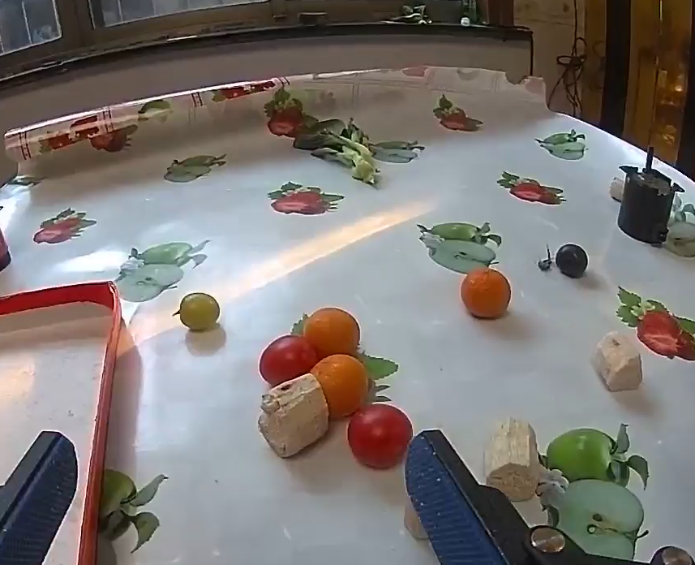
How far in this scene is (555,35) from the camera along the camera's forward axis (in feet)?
4.574

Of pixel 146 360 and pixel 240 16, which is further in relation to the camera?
pixel 240 16

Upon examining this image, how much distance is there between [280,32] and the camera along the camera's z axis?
4.242ft

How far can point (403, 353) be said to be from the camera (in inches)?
12.61

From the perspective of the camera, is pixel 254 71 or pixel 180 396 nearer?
pixel 180 396

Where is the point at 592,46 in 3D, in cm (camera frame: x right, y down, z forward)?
(85.5, -76.7, 139.2)

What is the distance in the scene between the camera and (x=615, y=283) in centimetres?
39.1

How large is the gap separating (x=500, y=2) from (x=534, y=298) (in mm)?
1336

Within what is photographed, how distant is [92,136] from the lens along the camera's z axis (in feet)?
1.921

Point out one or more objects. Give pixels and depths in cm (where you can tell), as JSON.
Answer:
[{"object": "green tomato", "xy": [200, 311], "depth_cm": 32.9}, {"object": "dark plum", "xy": [571, 260], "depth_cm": 38.9}, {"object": "red-rimmed tray", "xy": [96, 420]}]

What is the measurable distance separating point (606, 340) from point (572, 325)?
0.049 meters

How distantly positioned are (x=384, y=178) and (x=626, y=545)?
457 millimetres

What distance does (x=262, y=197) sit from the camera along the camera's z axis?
0.530m

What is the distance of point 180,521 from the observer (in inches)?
8.31

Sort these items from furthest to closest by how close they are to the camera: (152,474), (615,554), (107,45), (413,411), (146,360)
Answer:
(107,45)
(146,360)
(413,411)
(152,474)
(615,554)

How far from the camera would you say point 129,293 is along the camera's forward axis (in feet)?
1.238

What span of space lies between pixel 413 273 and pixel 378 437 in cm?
18.8

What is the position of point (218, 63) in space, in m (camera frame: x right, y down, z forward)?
(-0.347, -0.638, 1.317)
